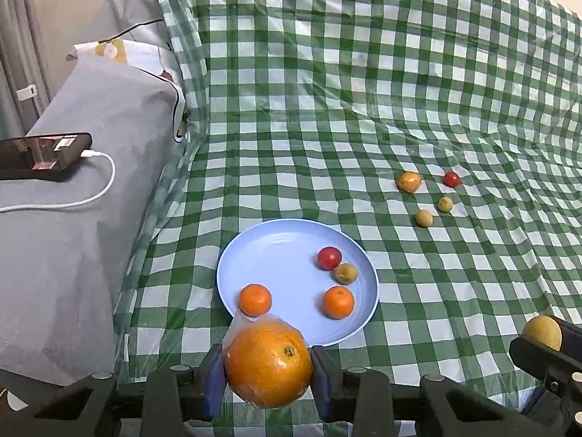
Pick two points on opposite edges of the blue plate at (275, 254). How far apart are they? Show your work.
Real span ≈ 19.7 cm
Edge pixels: (225, 249), (375, 307)
Apparent span = √((375 - 225)² + (307 - 249)²) = 161 px
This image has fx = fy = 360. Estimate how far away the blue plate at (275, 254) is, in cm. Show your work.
Distance = focal length · real span / apparent span = 360 · 19.7 / 161 = 44.0 cm
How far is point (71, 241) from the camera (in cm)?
30.3
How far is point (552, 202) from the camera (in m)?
0.597
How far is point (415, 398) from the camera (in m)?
0.091
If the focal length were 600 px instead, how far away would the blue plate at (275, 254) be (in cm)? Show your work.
Distance = focal length · real span / apparent span = 600 · 19.7 / 161 = 73.4 cm
